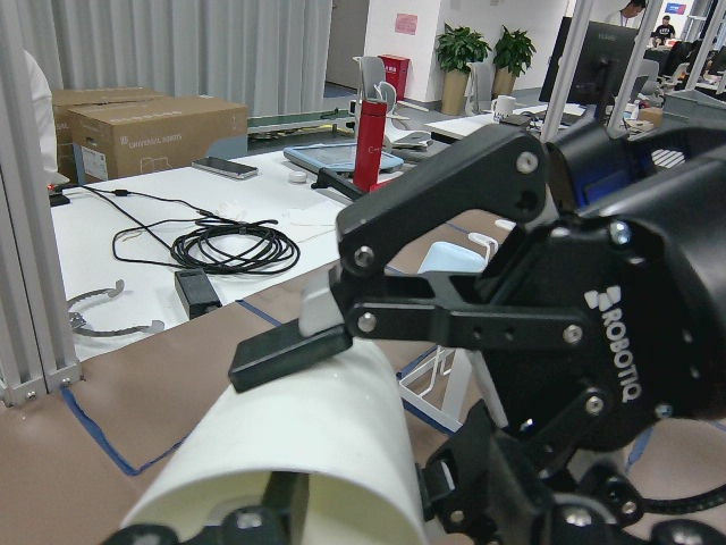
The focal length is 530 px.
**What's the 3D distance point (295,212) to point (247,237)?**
17.5 cm

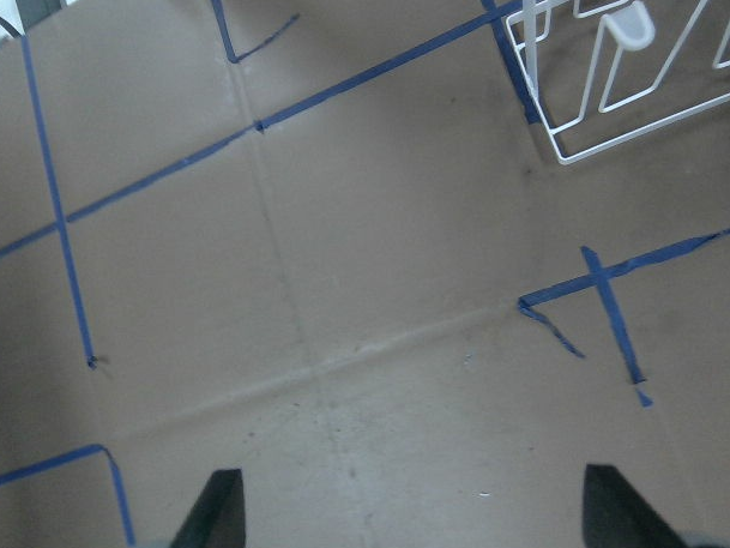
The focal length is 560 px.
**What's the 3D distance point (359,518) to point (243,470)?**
11.5 cm

